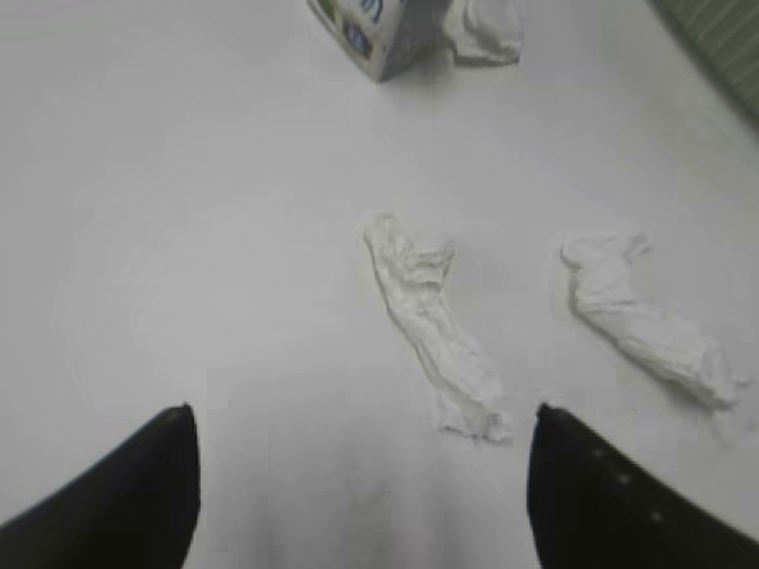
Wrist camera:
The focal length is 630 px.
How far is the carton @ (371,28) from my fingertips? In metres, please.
0.243 m
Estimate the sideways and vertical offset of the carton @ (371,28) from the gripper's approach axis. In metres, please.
0.005 m right, 0.084 m up
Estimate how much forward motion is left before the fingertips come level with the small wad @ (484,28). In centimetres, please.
26.1 cm
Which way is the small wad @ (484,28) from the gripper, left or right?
right
